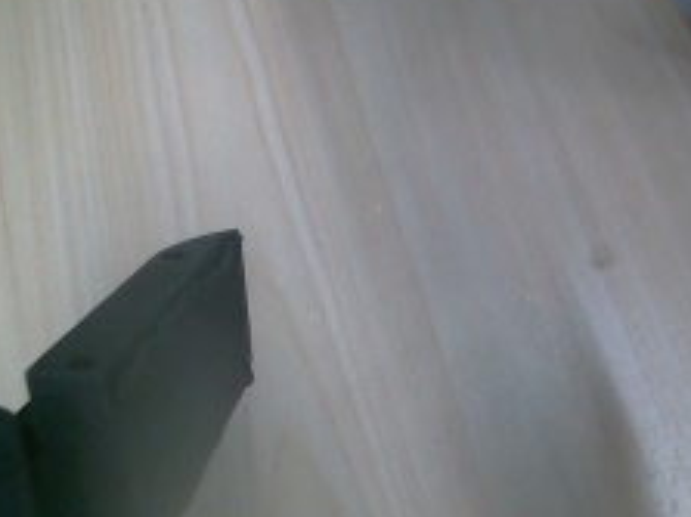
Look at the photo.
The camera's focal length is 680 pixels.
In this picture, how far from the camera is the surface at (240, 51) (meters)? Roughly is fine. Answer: 0.19 meters.
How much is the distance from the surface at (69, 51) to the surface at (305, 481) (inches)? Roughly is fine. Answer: 5 inches.
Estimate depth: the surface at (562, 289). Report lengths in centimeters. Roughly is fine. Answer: 15 centimeters.
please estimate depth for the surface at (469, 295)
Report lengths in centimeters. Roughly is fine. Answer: 15 centimeters.
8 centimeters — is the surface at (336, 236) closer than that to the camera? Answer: No.
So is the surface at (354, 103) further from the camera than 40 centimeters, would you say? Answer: No.
